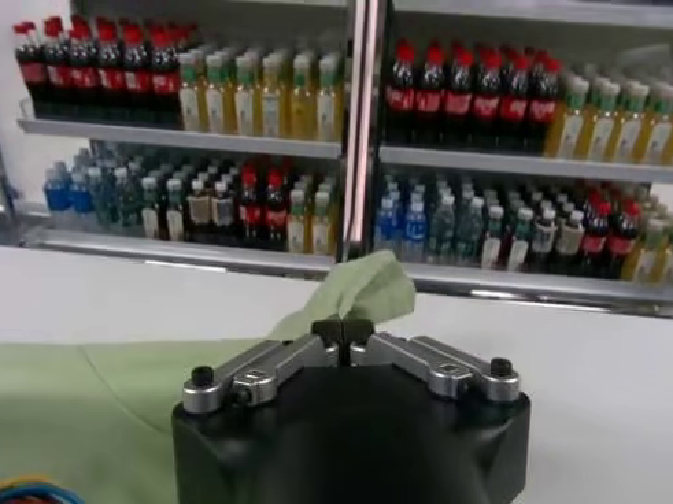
[INFO] real distance the white table at (650,399) to the point at (651,160) (centimeters): 104
[INFO] the white table at (650,399) z distance from camera (centimeters): 32
[INFO] closer to viewer the point at (228,32) vs the point at (11,434): point at (11,434)
